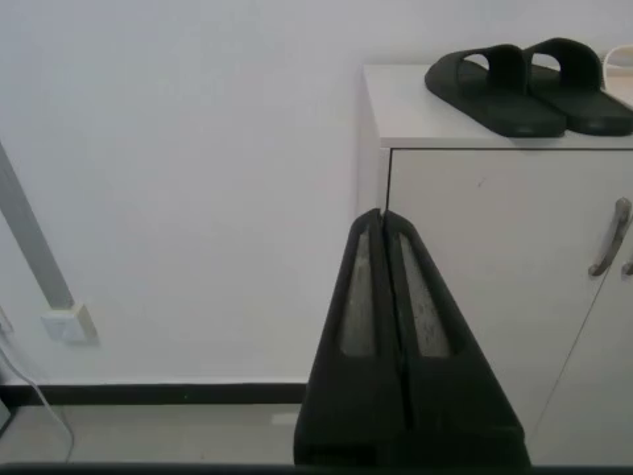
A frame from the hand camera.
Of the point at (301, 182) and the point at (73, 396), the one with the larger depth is the point at (73, 396).
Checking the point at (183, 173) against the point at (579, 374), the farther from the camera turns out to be the point at (183, 173).
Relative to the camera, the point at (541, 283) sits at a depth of 374 mm.
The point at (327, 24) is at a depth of 484 mm.
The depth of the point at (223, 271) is 665 mm.
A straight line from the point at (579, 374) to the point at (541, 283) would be 155 mm long.
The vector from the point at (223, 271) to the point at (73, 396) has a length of 426 mm.
